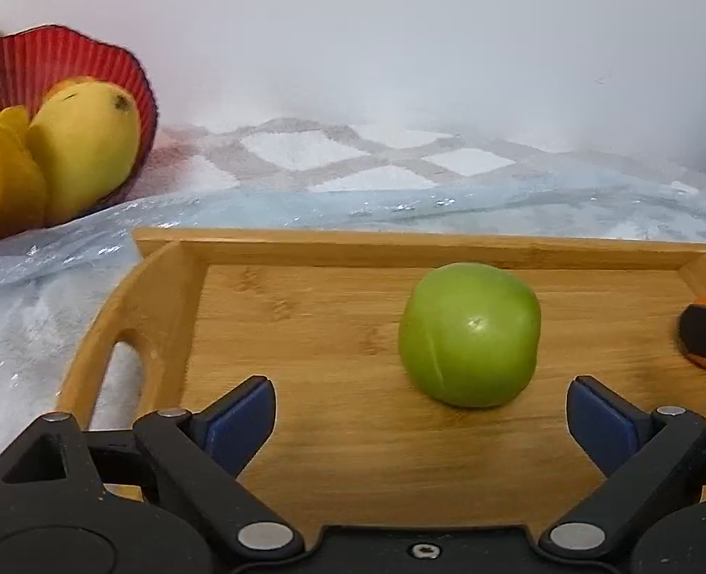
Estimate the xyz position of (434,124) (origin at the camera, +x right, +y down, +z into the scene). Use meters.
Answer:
(0.089, -0.181, 0.570)

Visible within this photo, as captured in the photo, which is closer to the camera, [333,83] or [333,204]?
[333,204]

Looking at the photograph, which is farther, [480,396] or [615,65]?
[615,65]

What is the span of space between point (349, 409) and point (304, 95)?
1.347 ft

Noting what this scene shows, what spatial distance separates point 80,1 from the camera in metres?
0.449

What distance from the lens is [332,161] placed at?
1.500ft

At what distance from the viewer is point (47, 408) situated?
0.211 metres

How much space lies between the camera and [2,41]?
0.349 metres

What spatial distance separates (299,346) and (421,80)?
1.294 feet

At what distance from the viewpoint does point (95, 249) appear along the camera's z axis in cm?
28.8

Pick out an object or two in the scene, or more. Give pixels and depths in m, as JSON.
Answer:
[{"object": "rectangular bamboo tray", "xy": [428, 248], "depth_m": 0.292}, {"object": "yellow mango", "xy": [83, 147], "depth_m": 0.287}, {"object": "red ribbed bowl", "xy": [93, 50], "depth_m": 0.376}, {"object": "round green apple", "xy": [468, 336], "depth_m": 0.191}]

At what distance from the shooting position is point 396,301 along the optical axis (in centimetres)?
27.4

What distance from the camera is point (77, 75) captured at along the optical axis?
1.236ft

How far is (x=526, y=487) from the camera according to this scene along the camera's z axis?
0.192m

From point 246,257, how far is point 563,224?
9.28 inches

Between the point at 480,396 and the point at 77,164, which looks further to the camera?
the point at 77,164

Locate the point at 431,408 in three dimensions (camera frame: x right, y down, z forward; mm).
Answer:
(33, 52, 222)

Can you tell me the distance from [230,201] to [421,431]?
195 millimetres
